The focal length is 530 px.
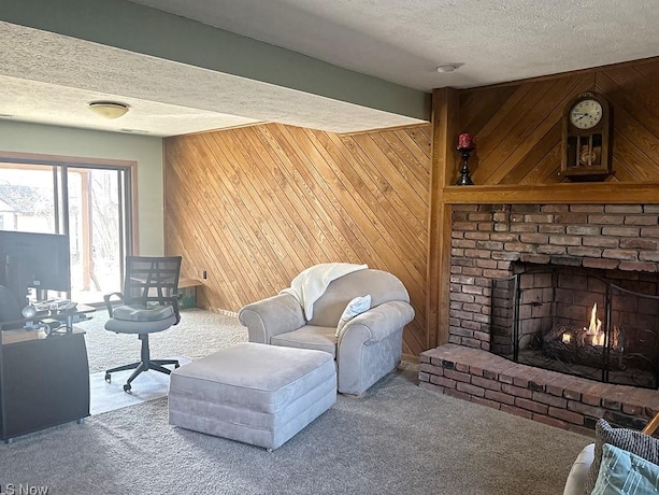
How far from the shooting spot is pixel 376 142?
4923mm

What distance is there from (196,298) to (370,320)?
3.82 m

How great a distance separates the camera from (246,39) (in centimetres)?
296

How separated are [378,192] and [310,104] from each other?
143 centimetres

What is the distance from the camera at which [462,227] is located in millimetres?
4367

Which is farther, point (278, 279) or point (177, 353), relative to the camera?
point (278, 279)

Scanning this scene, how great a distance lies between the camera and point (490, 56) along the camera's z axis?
3396 millimetres

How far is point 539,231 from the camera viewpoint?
395cm

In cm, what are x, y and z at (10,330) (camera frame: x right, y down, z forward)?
(-191, 50, 317)

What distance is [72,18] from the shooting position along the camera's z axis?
7.34 ft

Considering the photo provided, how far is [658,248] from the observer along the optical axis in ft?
11.2

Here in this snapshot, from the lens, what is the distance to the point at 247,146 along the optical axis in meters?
6.21

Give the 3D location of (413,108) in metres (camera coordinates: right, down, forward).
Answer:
(0.68, -1.13, 4.32)

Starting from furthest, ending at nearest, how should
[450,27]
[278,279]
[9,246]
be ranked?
[278,279], [9,246], [450,27]

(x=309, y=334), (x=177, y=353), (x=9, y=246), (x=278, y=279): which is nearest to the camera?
(x=9, y=246)

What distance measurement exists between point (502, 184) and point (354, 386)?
1902 millimetres

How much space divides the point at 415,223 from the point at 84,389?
2.89m

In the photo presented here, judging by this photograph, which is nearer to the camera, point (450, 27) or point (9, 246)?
point (450, 27)

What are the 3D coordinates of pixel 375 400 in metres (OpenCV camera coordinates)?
(0.33, 1.09, 3.79)

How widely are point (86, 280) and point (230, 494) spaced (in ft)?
17.4

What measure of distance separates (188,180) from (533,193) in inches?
182

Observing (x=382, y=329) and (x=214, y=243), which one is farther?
(x=214, y=243)

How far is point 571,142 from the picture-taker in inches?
148
